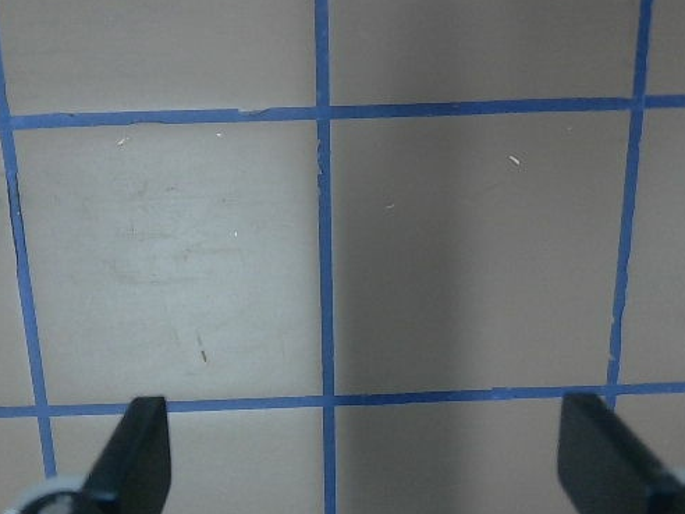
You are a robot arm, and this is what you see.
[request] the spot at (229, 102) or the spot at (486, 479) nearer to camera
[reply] the spot at (229, 102)
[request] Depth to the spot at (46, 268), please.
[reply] 0.511 metres or so.
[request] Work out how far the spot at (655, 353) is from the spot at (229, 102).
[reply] ~0.408 metres
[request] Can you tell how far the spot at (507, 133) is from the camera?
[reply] It's about 0.507 metres away.
